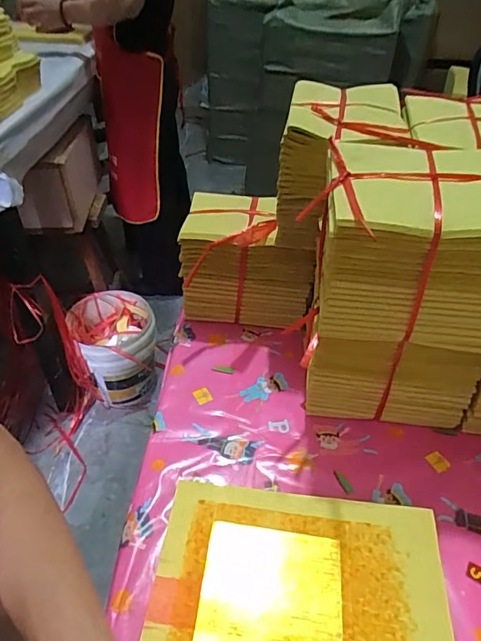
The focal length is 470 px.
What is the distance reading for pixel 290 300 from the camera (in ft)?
1.898

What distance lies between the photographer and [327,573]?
377 millimetres

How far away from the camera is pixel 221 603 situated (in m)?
0.360

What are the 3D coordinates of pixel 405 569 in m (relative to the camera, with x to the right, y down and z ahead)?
(0.135, 0.203, 0.381)

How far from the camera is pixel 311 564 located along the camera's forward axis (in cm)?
38.2

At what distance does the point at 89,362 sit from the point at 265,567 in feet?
3.268

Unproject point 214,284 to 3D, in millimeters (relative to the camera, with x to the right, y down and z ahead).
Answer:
(-32, -45, 579)

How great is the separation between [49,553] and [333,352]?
0.932ft

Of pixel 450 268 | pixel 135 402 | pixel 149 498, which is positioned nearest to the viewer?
pixel 450 268

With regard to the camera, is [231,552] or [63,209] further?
[63,209]

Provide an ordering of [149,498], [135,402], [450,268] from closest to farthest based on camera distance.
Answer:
[450,268], [149,498], [135,402]

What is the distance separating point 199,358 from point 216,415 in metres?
0.086

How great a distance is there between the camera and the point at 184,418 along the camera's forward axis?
20.22 inches

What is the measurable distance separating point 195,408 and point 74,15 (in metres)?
1.389

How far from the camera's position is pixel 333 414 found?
0.516 m

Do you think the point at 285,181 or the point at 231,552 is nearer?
the point at 231,552

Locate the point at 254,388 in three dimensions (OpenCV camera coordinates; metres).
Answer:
(0.016, 0.079, 0.544)

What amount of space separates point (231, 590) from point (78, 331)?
1.175 m

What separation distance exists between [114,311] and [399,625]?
1231mm

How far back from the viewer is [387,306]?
1.283 ft

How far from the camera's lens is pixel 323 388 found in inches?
19.31

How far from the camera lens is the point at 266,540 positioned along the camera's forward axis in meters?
0.394

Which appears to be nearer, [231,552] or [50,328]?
[231,552]
